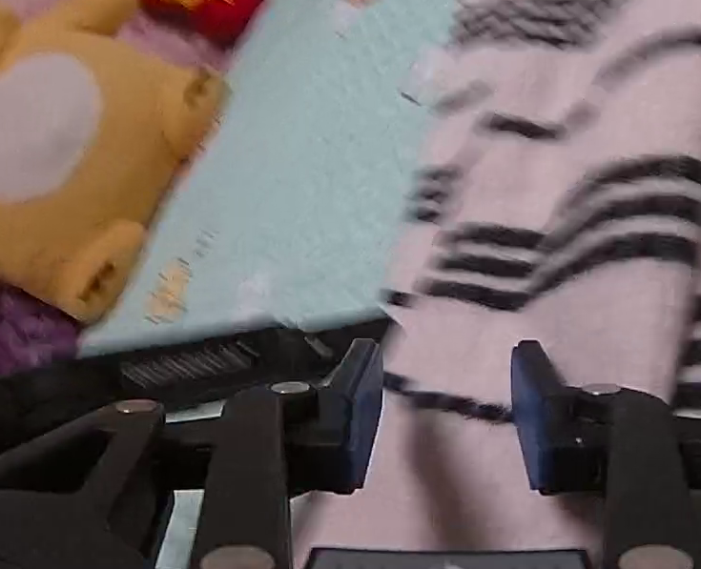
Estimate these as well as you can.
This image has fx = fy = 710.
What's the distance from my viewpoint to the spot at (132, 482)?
3.1 inches

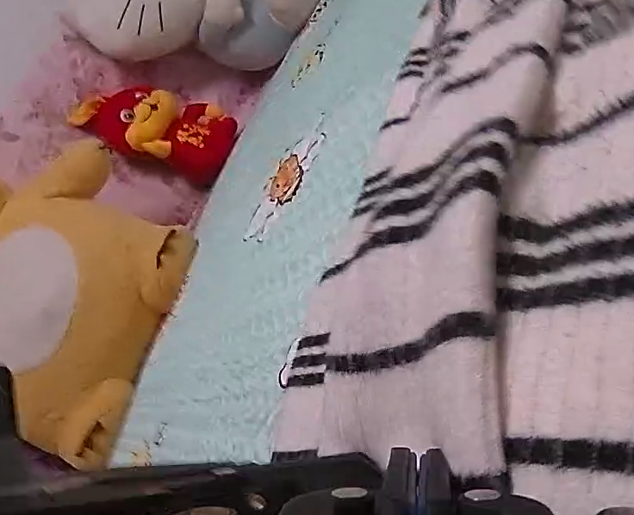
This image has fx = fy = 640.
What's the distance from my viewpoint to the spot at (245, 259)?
24.7 inches

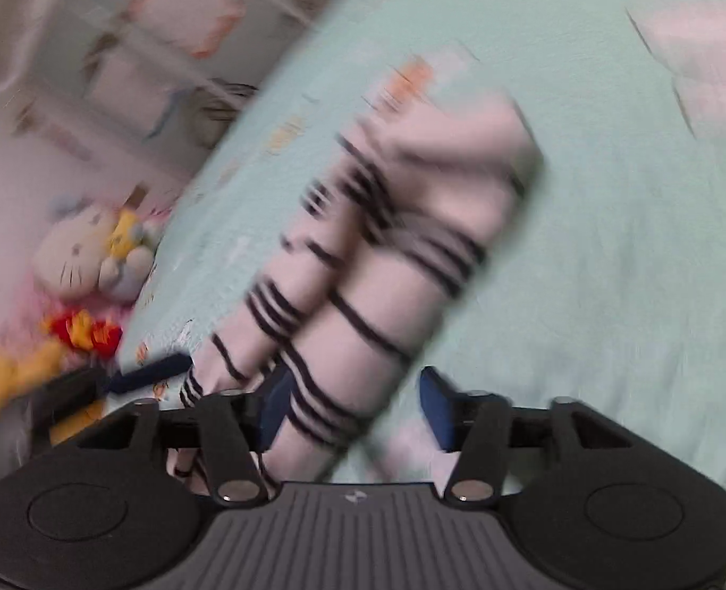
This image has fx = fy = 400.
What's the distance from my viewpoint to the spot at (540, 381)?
4.8 inches

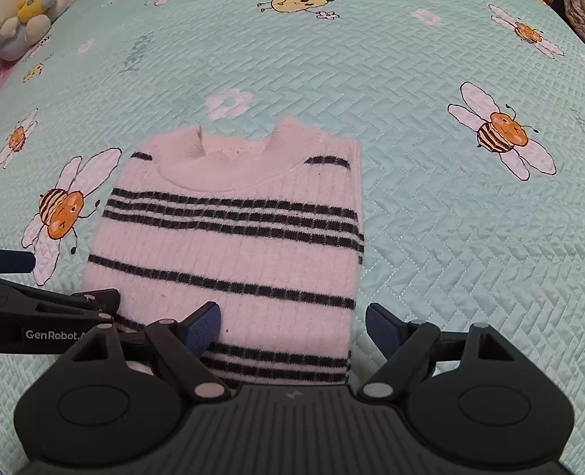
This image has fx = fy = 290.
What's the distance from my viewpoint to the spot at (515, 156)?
9.2 inches

